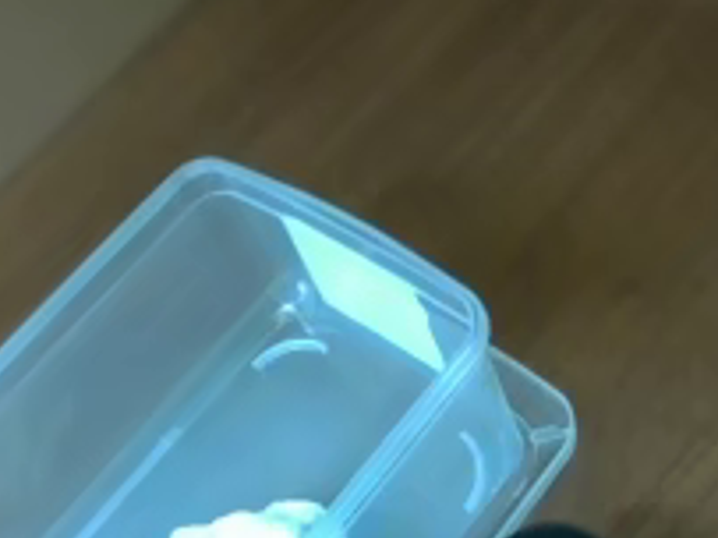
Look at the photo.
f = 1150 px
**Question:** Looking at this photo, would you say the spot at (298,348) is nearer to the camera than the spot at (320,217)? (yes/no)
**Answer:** no

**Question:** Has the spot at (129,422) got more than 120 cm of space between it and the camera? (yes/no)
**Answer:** no

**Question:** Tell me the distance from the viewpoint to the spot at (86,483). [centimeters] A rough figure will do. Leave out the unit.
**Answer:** 54

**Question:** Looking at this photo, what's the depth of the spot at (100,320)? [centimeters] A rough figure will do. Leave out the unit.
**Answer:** 50

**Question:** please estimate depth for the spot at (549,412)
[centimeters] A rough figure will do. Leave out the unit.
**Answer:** 48

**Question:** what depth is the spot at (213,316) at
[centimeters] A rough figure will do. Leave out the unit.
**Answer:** 54

